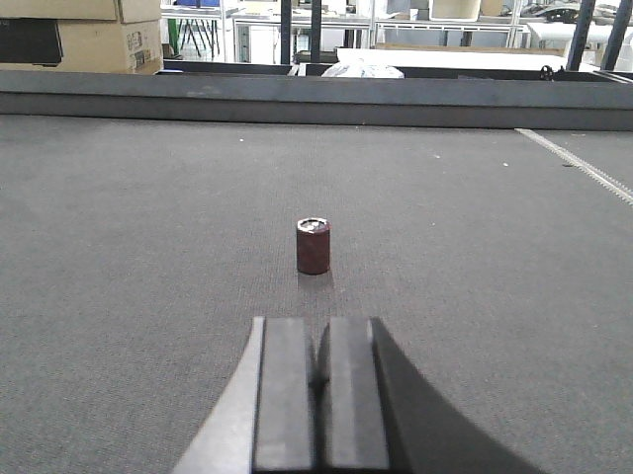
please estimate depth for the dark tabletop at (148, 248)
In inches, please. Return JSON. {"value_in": 18.3}
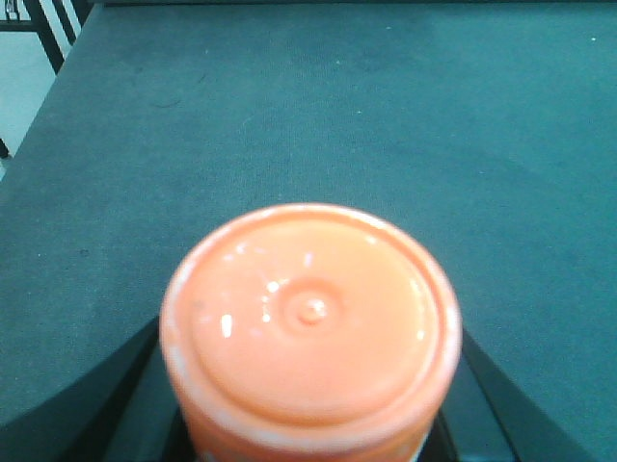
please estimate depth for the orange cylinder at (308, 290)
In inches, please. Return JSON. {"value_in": 3.3}
